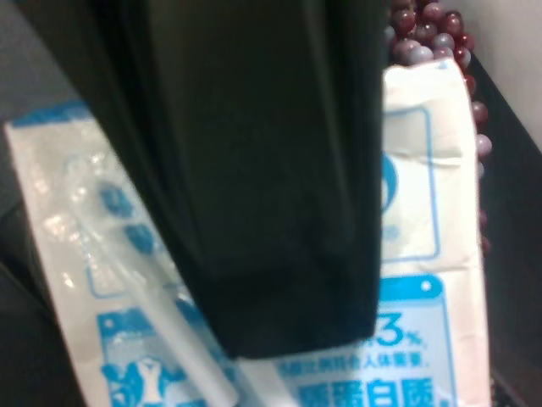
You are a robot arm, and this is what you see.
Question: How far back from the lens is the surface at [60, 342]?
Answer: 29.0 centimeters

Question: How far back from the lens is the surface at [491, 186]?
Answer: 42.3 centimeters

Question: what depth is the surface at [510, 37] at
Answer: 45.9 centimeters

Question: What's the z-distance of the surface at [52, 361] from the camera?
Answer: 28.5 centimeters

Question: Compare the depth of the surface at [538, 386] and the surface at [539, 62]. Which is farther?
Answer: The surface at [539, 62]

